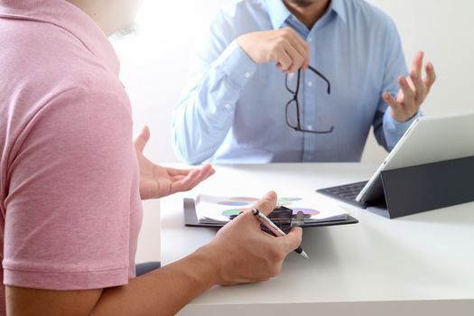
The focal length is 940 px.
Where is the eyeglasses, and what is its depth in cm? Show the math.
Position in the image: (297, 103)
Edge pixels: (302, 131), (309, 66)
Size in the image = √((309 − 302)² + (131 − 66)²) = 65 px
Real size ≈ 14.4 cm
Distance = focal length × real size / size in the image = 940 × 14.4 / 65 = 208.2 cm
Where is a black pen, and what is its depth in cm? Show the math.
Position in the image: (274, 228)
Edge pixels: (252, 209), (308, 258)
Size in the image = √((308 − 252)² + (258 − 209)²) = 74 px
Real size ≈ 9.8 cm
Distance = focal length × real size / size in the image = 940 × 9.8 / 74 = 124.5 cm
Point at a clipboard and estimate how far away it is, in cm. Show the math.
Position in the image: (195, 221)
Edge pixels: (184, 216), (356, 223)
Size in the image = √((356 − 184)² + (223 − 216)²) = 172 px
Real size ≈ 26.2 cm
Distance = focal length × real size / size in the image = 940 × 26.2 / 172 = 143.2 cm
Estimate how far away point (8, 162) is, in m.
1.036
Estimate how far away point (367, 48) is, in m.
2.121
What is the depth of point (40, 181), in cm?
101.9
